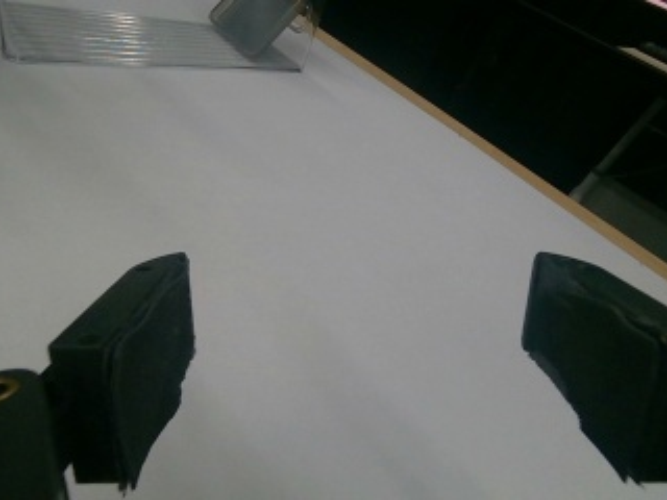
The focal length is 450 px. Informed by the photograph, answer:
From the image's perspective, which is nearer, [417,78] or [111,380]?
[111,380]

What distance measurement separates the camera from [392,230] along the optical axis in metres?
0.291

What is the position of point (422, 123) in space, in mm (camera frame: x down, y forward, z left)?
(-125, 453, -88)

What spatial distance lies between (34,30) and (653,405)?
38.5 cm

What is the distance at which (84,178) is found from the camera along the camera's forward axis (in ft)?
0.734

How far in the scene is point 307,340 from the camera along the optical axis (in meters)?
0.200

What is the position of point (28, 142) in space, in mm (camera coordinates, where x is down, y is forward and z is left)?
(-56, 227, 158)

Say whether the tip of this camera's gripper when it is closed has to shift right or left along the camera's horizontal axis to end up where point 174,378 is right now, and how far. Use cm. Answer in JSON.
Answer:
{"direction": "left", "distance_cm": 3.5}

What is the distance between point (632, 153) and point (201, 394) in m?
1.729

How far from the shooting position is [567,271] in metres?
0.083

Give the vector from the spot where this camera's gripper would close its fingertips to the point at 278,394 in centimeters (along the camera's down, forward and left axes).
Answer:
(5.0, 6.3, 2.6)

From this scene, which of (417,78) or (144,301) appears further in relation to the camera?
(417,78)

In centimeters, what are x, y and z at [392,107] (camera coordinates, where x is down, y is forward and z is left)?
(-14.4, 45.8, -6.0)

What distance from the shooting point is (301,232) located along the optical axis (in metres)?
0.255

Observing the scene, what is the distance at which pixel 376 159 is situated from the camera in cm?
35.6

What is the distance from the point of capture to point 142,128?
0.897 ft

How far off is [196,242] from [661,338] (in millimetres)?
192

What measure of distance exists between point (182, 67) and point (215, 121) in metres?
0.081

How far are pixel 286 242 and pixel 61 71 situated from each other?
19.3 centimetres

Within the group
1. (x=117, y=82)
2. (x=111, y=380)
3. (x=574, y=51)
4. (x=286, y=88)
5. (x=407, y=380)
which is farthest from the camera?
(x=574, y=51)

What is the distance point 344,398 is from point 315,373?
1.6 centimetres

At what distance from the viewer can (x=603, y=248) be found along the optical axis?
0.387m

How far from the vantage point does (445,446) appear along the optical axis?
0.609 feet

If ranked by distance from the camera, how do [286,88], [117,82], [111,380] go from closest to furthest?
[111,380], [117,82], [286,88]

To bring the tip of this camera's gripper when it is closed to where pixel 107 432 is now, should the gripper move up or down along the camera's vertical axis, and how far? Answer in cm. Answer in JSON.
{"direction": "down", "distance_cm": 2.0}

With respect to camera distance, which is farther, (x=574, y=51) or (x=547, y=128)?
(x=547, y=128)

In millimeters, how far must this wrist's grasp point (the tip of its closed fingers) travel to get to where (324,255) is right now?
135
